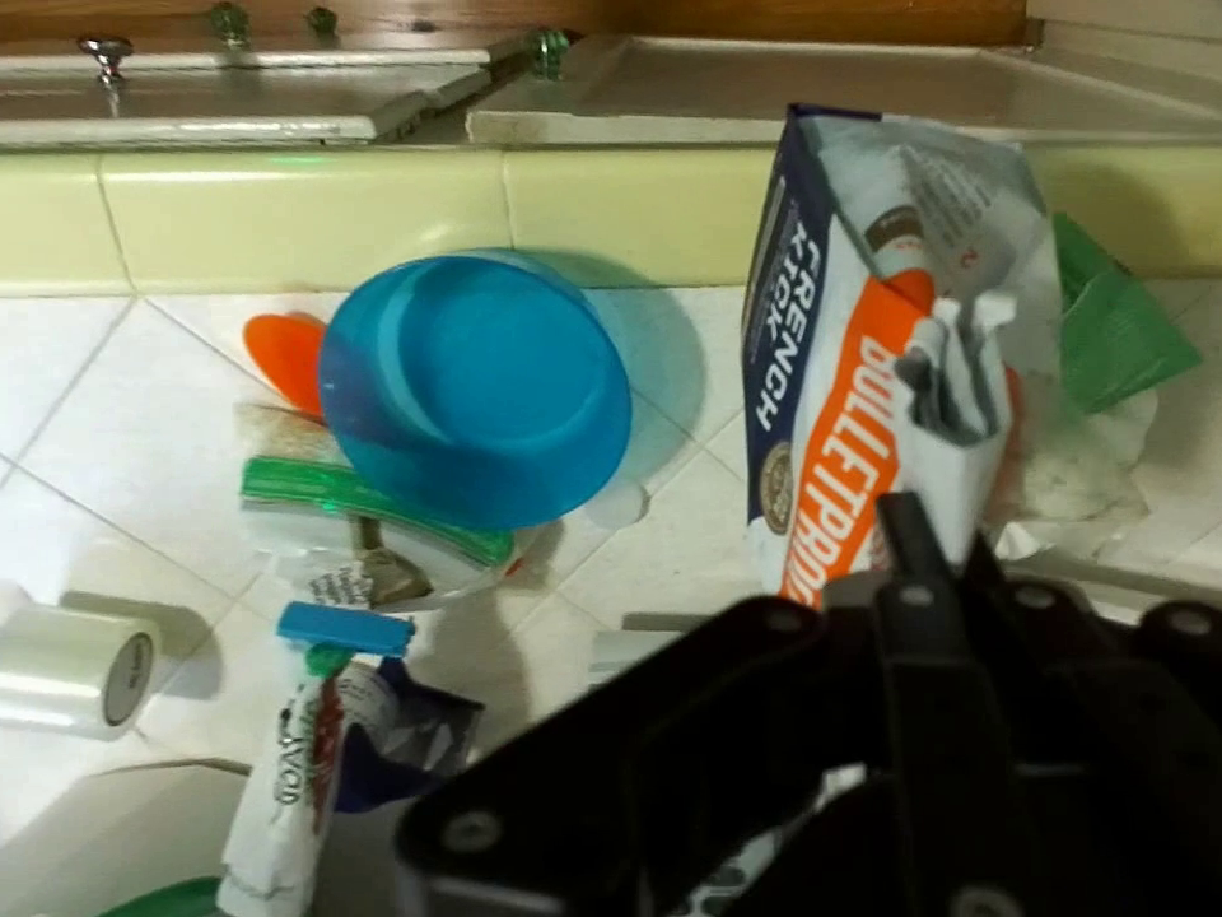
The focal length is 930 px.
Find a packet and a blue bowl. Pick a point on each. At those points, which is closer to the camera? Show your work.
Packet: pixel (901, 316), depth ≈ 15.9 cm
Blue bowl: pixel (477, 403), depth ≈ 41.4 cm
Compare the depths: 15.9 < 41.4
Closer to the camera: packet
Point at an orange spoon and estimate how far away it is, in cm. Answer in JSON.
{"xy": [279, 335], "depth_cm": 38.6}
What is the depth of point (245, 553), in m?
0.445
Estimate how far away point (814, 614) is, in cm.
12.2
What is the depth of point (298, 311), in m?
0.390
